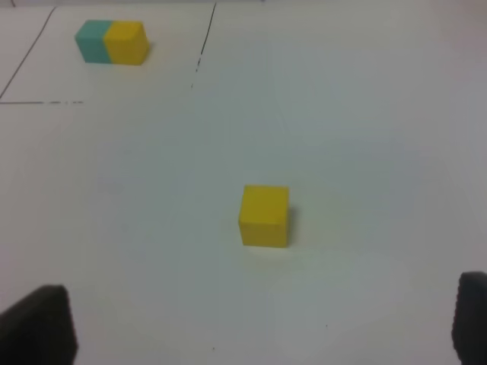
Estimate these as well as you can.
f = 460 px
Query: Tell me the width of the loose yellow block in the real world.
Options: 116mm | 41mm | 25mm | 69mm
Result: 41mm
